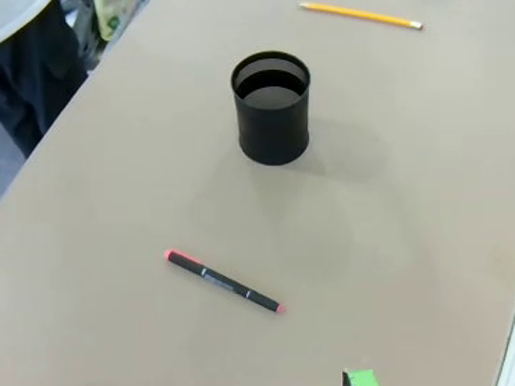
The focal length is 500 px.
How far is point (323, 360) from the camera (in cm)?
46.8
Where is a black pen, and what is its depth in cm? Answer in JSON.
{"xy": [171, 255], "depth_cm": 53.2}
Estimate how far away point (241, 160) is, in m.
0.57
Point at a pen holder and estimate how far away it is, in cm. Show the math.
Position in the image: (270, 84)
Opposite edges: (270, 52), (270, 165)
Apparent size = 165 - 52 = 113 px
Physical size ≈ 12.6 cm
Depth = focal length * physical size / apparent size = 500 * 12.6 / 113 = 55.8 cm
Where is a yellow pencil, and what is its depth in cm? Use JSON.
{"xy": [311, 7], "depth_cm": 66.1}
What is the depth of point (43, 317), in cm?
53.8
